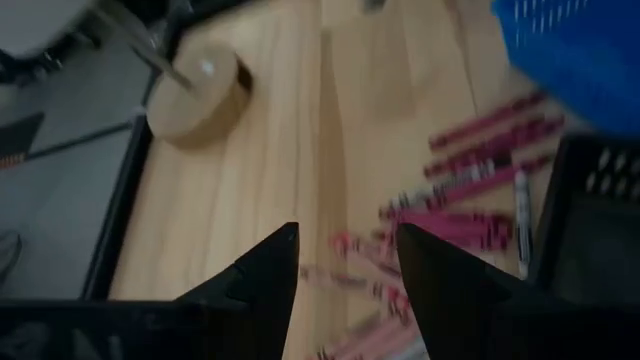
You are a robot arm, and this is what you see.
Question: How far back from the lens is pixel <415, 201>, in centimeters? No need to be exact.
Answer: 25cm

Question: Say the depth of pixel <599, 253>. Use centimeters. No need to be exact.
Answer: 19cm

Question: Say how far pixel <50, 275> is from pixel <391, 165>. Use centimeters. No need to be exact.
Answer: 232cm

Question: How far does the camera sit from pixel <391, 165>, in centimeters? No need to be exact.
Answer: 27cm

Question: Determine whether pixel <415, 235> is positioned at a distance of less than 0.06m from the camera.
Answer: Nope

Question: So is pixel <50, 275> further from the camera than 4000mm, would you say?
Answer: Nope

